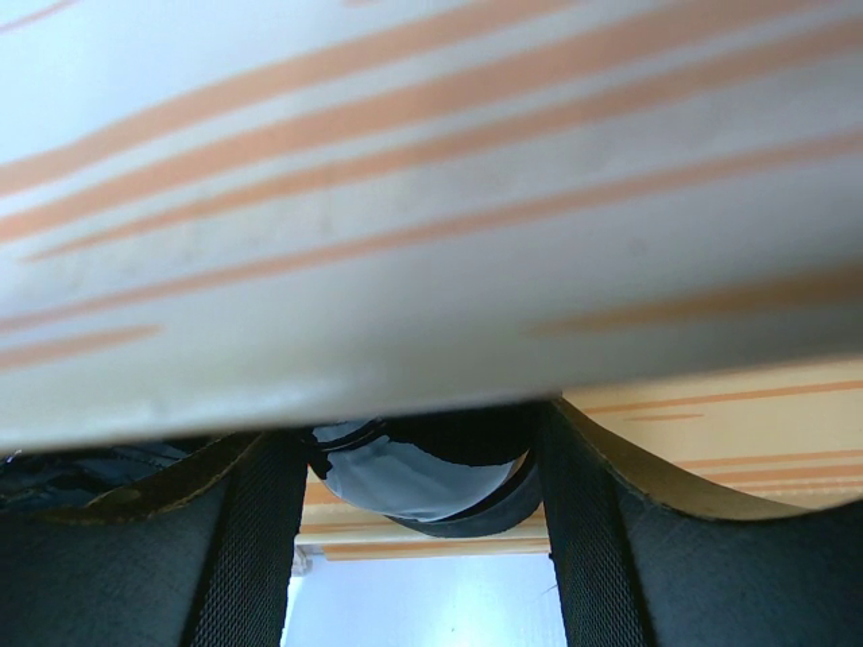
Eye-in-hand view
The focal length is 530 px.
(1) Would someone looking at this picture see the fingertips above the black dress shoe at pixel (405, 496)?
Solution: yes
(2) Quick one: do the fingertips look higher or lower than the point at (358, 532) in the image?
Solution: higher
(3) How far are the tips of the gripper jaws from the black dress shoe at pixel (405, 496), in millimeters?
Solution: 29 mm
